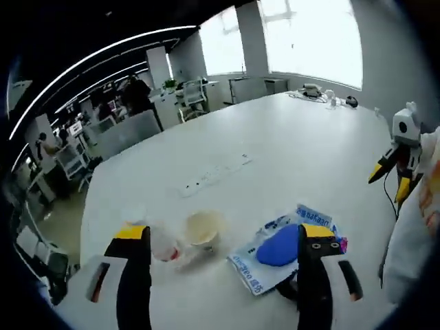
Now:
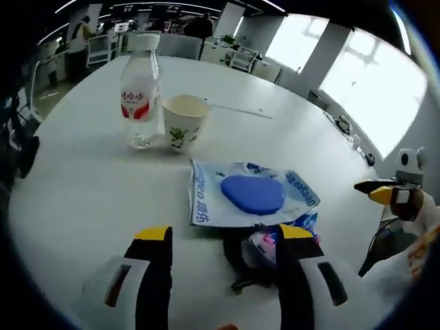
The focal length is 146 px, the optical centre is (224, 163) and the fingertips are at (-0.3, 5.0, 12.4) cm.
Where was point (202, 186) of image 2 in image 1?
[246, 270]
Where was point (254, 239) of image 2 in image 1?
[296, 279]
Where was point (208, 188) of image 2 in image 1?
[251, 267]
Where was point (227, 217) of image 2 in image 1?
[273, 277]
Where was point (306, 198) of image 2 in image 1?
[320, 223]
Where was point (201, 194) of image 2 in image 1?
[249, 276]
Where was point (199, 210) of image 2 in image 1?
[253, 285]
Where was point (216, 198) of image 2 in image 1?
[259, 270]
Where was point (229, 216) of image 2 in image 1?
[274, 276]
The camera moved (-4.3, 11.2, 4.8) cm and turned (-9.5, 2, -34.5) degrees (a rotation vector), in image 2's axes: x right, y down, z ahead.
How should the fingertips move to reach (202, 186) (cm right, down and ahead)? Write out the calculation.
In image 1: (246, 270)
Lens distortion: too large to triangulate
Depth by eye ≈ 18.3 cm
Right of the camera = (x - centre x) * depth / focal length = (202 - 224) * 18.3 / 146 = -2.8 cm
Down from the camera = (y - centre y) * depth / focal length = (186 - 163) * 18.3 / 146 = 2.9 cm
Offset = (right, down, depth) - fingertips = (-2.8, 2.9, 18.3) - (-0.3, 5.0, 12.4) = (-2.5, -2.1, 5.9) cm
Between the fingers? no
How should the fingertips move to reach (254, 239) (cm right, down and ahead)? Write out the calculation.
In image 1: (296, 279)
Lens distortion: too large to triangulate
Depth by eye ≈ 15.4 cm
Right of the camera ≈ 3.6 cm
Down from the camera ≈ 9.1 cm
Offset = (right, down, depth) - fingertips = (3.6, 9.1, 15.4) - (-0.3, 5.0, 12.4) = (3.9, 4.1, 3.0) cm
Between the fingers? no
